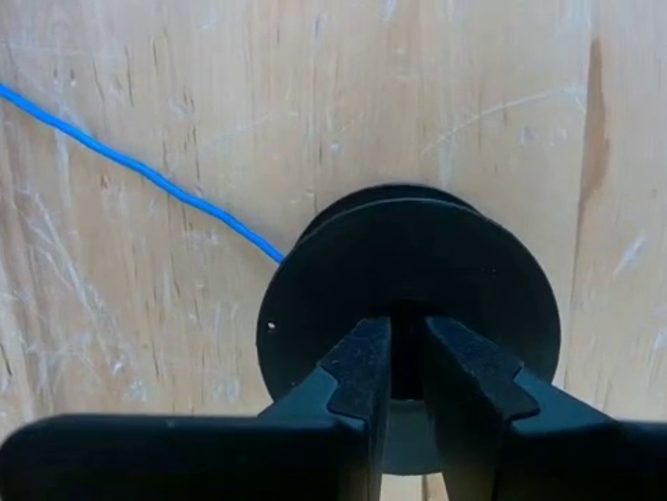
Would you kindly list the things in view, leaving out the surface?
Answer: Black spool, blue cord, black gripper jaws
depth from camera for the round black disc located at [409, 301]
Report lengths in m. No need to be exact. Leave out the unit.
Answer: 0.10
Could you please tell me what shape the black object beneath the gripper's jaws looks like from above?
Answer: It looks round, like a disc.
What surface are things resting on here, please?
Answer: A scratched, light wooden surface
